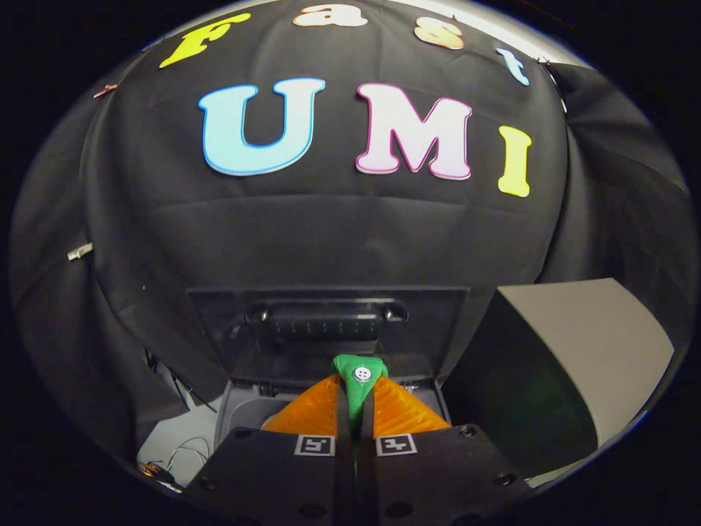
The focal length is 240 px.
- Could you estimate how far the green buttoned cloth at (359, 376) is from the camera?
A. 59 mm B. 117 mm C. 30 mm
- B
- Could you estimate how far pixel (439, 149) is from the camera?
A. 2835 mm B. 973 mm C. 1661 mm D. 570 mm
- D
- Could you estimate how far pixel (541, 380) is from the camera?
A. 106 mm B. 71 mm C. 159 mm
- C
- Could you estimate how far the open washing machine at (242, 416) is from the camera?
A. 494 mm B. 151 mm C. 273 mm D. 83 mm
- C
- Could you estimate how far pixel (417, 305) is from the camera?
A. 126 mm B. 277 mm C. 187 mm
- B
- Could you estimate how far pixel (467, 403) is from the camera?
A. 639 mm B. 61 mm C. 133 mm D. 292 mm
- D
